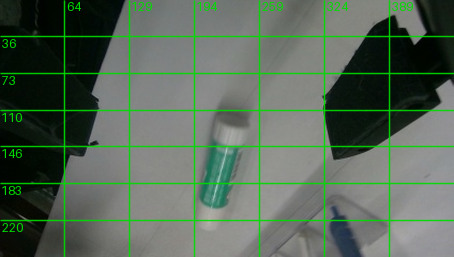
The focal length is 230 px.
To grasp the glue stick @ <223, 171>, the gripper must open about 2.4 centimetres.
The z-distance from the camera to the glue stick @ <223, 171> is 17.2 centimetres.
